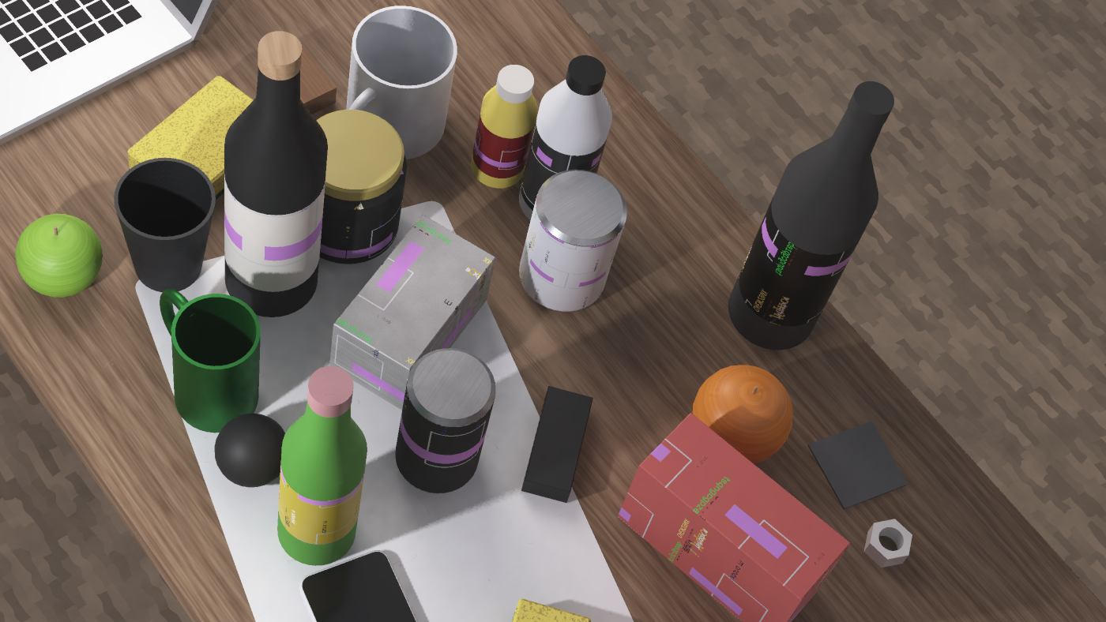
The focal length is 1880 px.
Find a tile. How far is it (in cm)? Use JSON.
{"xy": [857, 465], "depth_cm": 153.8}
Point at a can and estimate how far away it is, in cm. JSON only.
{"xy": [444, 420], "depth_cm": 136.8}
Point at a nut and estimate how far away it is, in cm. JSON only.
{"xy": [895, 534], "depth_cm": 150.2}
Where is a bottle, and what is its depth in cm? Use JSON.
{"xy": [274, 188], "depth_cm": 137.3}
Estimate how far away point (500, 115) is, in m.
1.55
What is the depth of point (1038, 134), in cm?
298.7
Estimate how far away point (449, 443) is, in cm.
139.3
